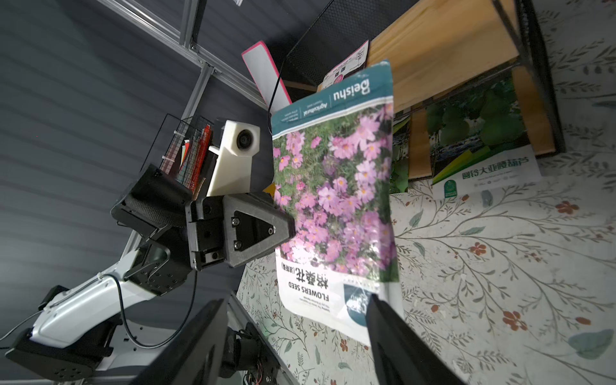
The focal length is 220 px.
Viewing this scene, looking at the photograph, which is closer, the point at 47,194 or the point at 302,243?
the point at 302,243

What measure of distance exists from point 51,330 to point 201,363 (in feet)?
1.420

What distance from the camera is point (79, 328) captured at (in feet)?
1.068

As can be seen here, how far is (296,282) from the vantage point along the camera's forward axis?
17.6 centimetres

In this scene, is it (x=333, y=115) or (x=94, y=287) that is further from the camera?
(x=94, y=287)

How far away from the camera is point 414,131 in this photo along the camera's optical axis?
399 millimetres

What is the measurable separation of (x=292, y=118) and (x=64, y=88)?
2.600 ft

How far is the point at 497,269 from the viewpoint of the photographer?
0.849 ft

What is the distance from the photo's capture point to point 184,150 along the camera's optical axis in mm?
655

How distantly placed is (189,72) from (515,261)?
0.954 meters

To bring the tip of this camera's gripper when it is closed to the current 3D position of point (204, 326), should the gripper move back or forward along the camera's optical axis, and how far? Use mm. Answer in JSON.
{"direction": "back", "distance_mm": 21}

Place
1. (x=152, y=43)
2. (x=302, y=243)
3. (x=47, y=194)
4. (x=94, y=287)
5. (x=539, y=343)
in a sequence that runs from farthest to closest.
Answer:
(x=152, y=43) → (x=47, y=194) → (x=94, y=287) → (x=539, y=343) → (x=302, y=243)

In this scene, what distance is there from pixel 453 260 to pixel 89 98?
947mm

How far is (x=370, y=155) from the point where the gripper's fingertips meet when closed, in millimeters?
95

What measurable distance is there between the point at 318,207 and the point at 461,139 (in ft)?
0.963

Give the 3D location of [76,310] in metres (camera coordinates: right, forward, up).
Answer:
(-0.319, 0.310, -0.164)

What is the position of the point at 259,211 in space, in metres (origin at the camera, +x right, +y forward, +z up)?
(-0.036, 0.199, -0.020)

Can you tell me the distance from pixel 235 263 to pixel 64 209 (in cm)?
69.4

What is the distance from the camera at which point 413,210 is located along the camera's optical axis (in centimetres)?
36.8

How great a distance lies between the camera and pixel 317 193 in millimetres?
173

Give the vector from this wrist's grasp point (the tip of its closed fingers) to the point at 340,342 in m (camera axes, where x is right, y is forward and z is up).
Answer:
(0.077, 0.305, -0.216)

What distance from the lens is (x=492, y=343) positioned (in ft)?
0.794

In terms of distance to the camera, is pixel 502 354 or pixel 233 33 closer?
pixel 502 354

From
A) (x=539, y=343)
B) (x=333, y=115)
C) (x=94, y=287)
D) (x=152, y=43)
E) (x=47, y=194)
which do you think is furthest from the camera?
(x=152, y=43)

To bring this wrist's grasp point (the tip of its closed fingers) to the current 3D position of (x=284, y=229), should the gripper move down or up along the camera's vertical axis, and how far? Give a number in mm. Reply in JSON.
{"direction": "up", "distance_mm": 19}

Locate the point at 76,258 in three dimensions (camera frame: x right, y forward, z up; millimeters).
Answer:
(-622, 604, -183)

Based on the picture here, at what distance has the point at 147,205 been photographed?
9.99 inches
